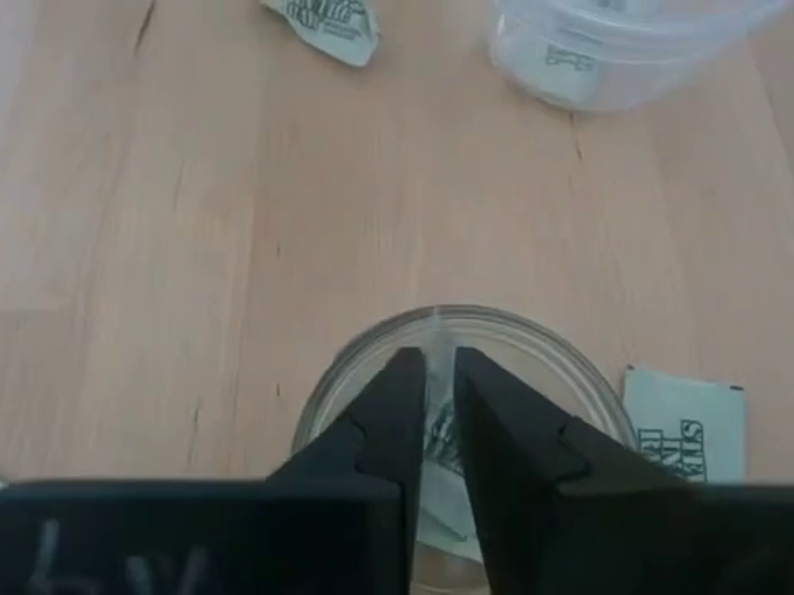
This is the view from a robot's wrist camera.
Question: how far sideways is the narrow cup at (584, 63) from the tool tip
Measure in meters. Number only. Use signs: + is right.
Answer: +0.051

Question: For the tool to point directly at the narrow cup at (584, 63), does it move up or down in the camera picture?
Answer: up

Question: Given the gripper's current pointing direction, how far ahead of the fingertips is the narrow cup at (584, 63)? Measure in meters. Number only.
Answer: 0.085

